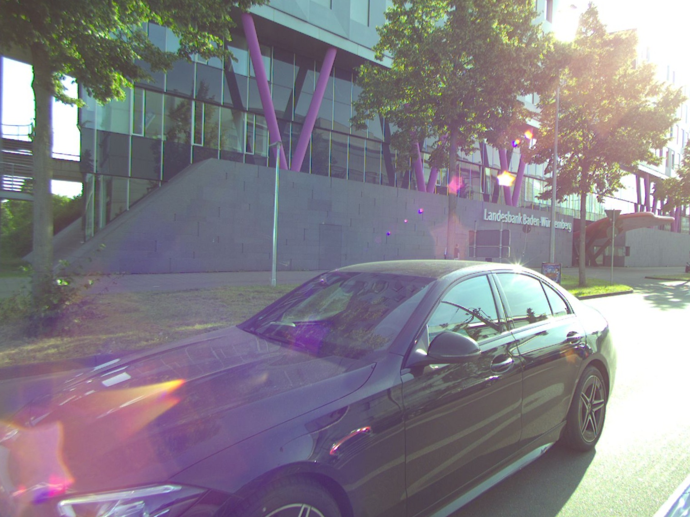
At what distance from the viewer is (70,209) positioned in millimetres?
30528

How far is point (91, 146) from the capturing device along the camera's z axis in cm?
1907

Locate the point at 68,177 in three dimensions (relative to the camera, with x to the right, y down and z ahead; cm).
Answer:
(-2204, -615, 3601)

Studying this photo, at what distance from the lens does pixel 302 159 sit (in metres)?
25.4

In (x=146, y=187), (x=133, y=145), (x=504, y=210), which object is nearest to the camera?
(x=133, y=145)

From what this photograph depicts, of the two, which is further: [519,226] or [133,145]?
[519,226]

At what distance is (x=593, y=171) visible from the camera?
2002 centimetres

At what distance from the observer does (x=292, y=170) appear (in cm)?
2265

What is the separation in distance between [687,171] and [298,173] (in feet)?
93.5

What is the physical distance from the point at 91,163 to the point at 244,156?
700 centimetres

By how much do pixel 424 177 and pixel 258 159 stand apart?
15.8 metres

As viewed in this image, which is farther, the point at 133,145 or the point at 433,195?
the point at 433,195

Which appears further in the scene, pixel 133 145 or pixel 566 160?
pixel 566 160

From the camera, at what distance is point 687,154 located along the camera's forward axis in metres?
33.3

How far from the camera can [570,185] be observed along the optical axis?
20.1 metres

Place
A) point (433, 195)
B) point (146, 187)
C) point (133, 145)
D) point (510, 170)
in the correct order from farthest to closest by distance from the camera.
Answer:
1. point (510, 170)
2. point (433, 195)
3. point (146, 187)
4. point (133, 145)

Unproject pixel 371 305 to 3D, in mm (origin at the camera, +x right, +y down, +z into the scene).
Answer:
(241, 413, 4066)

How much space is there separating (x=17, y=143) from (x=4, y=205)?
48.0 meters

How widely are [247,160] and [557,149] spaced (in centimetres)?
1494

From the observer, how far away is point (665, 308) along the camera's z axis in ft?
42.1

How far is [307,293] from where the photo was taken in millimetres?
3442

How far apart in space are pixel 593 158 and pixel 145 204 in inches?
780

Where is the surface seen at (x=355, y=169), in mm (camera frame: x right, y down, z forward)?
(675, -5271, 27792)
